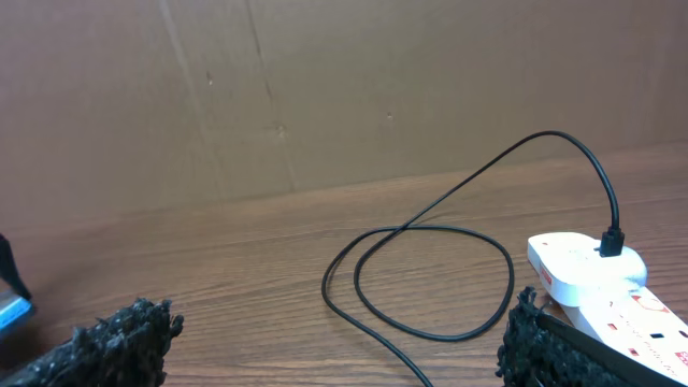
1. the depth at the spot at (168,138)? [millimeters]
643
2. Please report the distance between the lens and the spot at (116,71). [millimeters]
598
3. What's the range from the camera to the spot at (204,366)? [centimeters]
32.6
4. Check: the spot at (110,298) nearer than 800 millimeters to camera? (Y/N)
Y
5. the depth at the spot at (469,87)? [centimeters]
55.6
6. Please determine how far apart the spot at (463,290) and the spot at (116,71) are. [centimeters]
64.7
